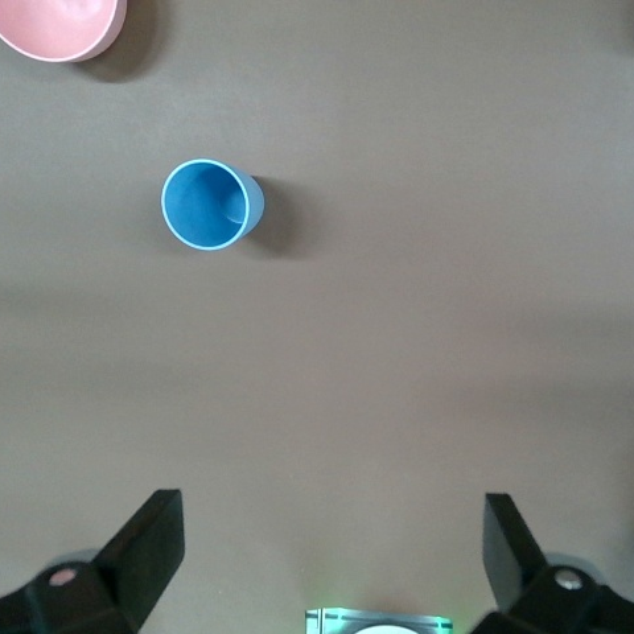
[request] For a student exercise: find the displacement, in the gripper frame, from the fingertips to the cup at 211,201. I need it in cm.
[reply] In gripper coordinates, the offset from the fingertips to the cup at 211,201 is 15 centimeters left, 14 centimeters up and 39 centimeters forward.
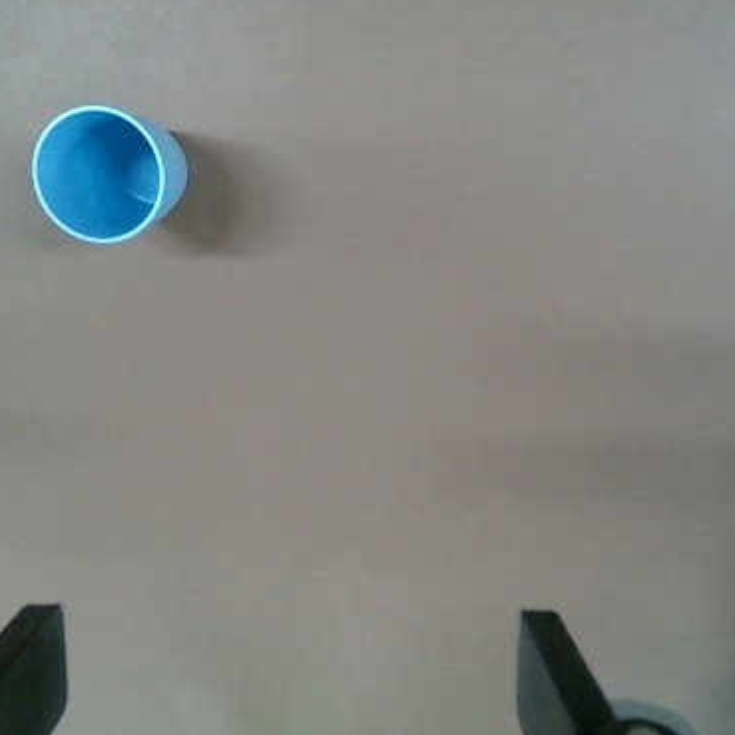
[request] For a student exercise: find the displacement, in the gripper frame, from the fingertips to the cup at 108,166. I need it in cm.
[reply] In gripper coordinates, the offset from the fingertips to the cup at 108,166 is 15 centimeters left, 14 centimeters up and 39 centimeters forward.
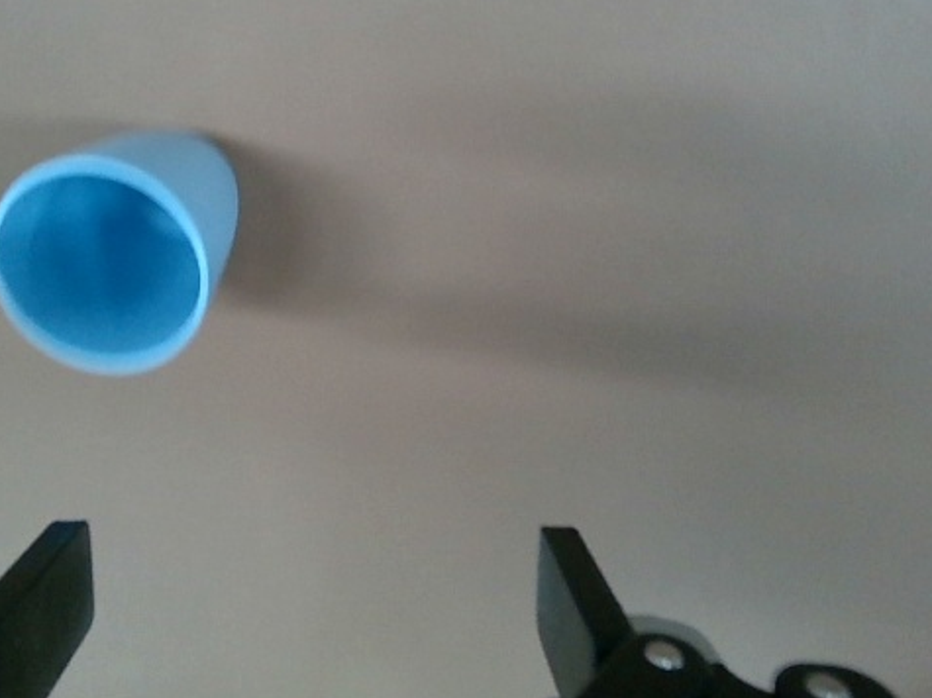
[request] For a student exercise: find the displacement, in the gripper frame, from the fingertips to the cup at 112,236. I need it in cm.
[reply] In gripper coordinates, the offset from the fingertips to the cup at 112,236 is 10 centimeters left, 5 centimeters up and 19 centimeters forward.
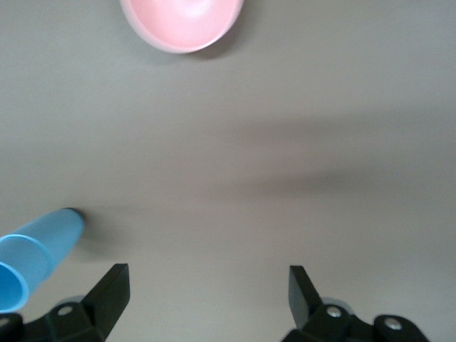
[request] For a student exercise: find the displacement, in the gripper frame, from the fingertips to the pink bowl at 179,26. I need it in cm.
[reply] In gripper coordinates, the offset from the fingertips to the pink bowl is 5 centimeters left, 22 centimeters up and 22 centimeters forward.
